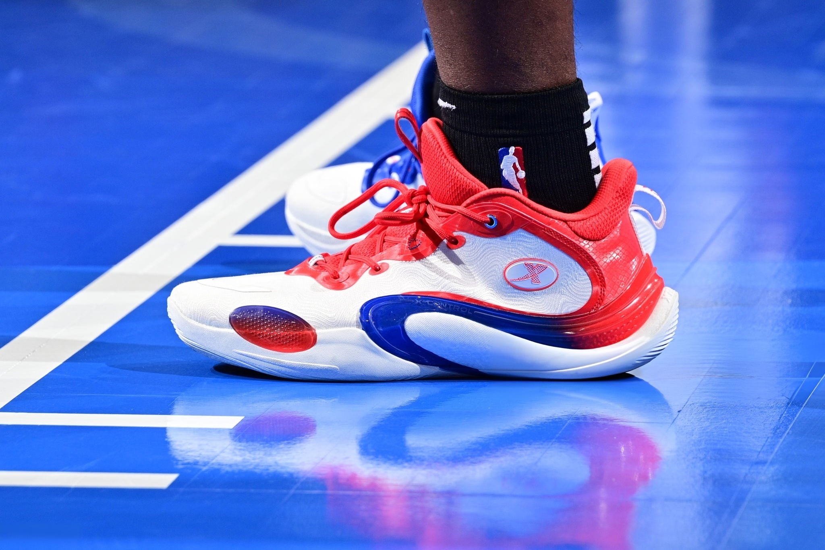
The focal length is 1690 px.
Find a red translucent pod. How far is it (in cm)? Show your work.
Pixel: (273, 328)
Endpoints: (229, 316), (317, 341)
Size in the image = sqrt((317 - 229)^2 + (341 - 316)^2) = 91 px
Actual size ≈ 5.7 cm
Distance from the camera = focal length * actual size / size in the image = 1690 * 5.7 / 91 = 105.9 cm
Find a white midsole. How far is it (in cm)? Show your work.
Pixel: (440, 342)
Endpoints: (181, 338), (672, 338)
Size in the image = 672 - 181 = 491 px
Actual size ≈ 30.8 cm
Distance from the camera = focal length * actual size / size in the image = 1690 * 30.8 / 491 = 106.0 cm
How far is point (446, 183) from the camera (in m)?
1.053
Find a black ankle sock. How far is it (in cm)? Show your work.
Pixel: (526, 142)
Endpoints: (437, 100), (600, 175)
Size in the image = sqrt((600 - 437)^2 + (175 - 100)^2) = 179 px
Actual size ≈ 11.1 cm
Distance from the camera = focal length * actual size / size in the image = 1690 * 11.1 / 179 = 104.8 cm
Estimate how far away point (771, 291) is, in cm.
120.7
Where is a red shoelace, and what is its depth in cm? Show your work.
Pixel: (394, 216)
Endpoints: (315, 267), (429, 193)
Size in the image = sqrt((429 - 315)^2 + (267 - 193)^2) = 136 px
Actual size ≈ 8.7 cm
Distance from the camera = focal length * actual size / size in the image = 1690 * 8.7 / 136 = 108.1 cm
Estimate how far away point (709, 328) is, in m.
1.140
